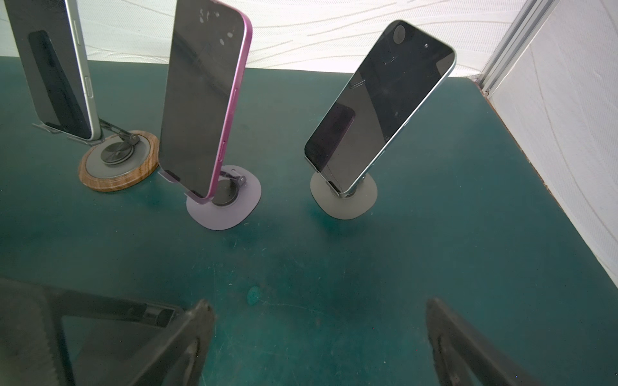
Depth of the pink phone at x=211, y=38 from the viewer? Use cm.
15.8
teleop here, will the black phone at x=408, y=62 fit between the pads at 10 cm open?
yes
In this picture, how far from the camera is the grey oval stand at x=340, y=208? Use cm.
26.4
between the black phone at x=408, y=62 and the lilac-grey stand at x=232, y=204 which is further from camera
lilac-grey stand
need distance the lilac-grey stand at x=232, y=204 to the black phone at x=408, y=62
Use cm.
22.8
